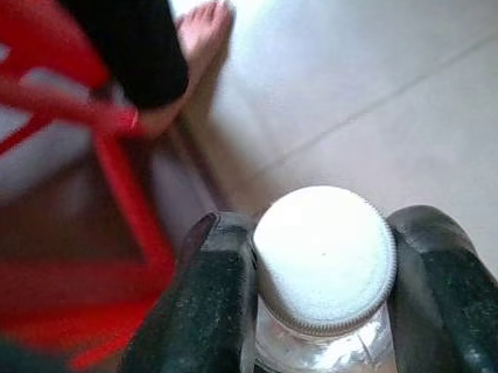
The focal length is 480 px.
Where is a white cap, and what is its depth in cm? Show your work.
Location: (323, 241)
Edge pixels: (315, 186), (336, 333)
Size in the image = √((336 − 315)² + (333 − 186)²) = 148 px
True size ≈ 2.8 cm
Distance from the camera = focal length × true size ÷ size in the image = 480 × 2.8 ÷ 148 = 9.1 cm
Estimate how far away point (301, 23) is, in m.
0.72
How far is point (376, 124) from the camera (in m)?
0.69
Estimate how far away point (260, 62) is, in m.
0.73
